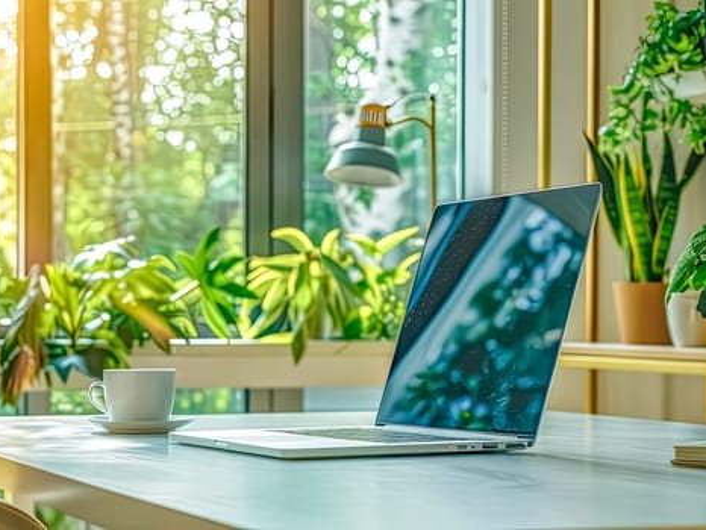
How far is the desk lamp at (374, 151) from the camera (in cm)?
363.5
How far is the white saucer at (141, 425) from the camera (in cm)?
187.2
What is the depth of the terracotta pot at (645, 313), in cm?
333.6
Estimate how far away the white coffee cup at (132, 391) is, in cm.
190.5
